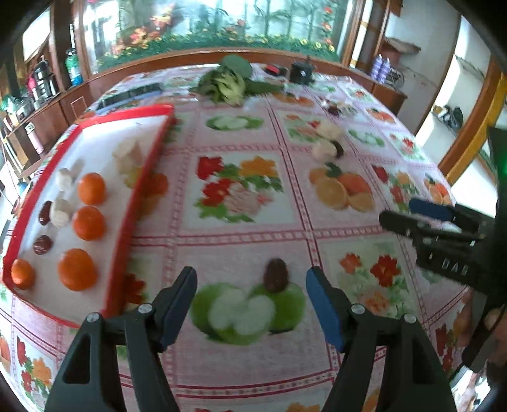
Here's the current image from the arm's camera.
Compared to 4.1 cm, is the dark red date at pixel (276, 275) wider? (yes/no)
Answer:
No
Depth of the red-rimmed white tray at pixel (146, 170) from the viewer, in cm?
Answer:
Maybe 16.5 cm.
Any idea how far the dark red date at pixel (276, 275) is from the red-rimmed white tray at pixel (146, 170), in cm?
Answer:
Looks like 15.1 cm.
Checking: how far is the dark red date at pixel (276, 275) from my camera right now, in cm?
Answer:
Looks like 13.7 cm.
